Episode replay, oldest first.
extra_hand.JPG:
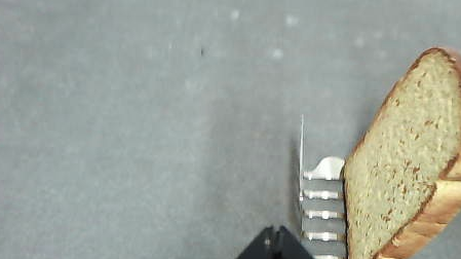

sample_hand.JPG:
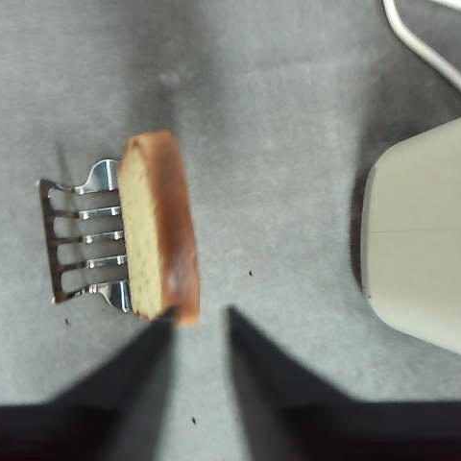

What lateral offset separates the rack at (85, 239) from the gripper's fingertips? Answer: Left by 9.1 cm
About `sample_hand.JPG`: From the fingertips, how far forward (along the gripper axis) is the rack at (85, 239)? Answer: 20.2 cm
